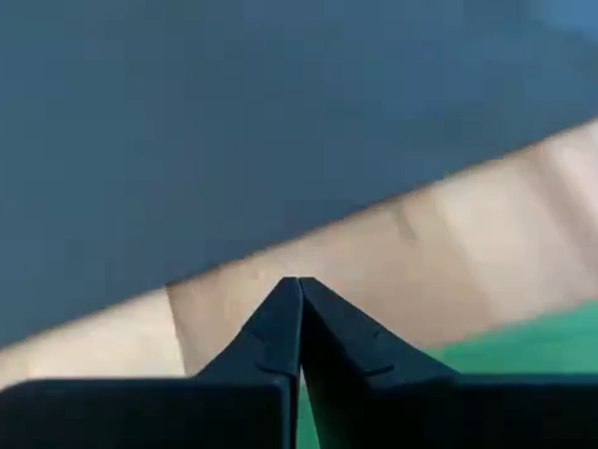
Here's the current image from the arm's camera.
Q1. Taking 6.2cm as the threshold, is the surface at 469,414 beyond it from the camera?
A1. no

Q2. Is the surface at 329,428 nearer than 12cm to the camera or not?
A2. yes

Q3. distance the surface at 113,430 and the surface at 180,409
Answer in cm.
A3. about 0.7cm

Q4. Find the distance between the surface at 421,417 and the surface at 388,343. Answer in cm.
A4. about 2.8cm

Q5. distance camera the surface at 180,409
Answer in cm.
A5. about 3.5cm

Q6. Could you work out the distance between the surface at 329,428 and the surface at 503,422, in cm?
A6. about 4.6cm

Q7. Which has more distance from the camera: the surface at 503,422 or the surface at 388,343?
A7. the surface at 388,343

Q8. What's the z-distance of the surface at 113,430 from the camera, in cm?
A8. about 3.5cm

